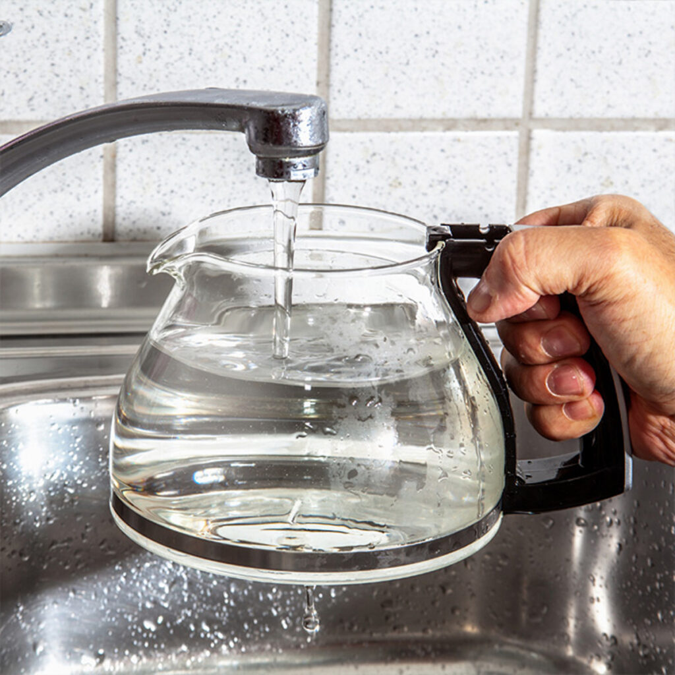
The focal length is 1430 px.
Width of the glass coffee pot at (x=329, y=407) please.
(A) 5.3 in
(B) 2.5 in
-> A
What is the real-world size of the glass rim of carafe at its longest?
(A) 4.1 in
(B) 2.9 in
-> A
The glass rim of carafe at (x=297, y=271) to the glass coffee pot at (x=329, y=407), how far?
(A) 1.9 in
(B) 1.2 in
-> A
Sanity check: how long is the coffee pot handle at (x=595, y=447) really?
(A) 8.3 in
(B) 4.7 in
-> B
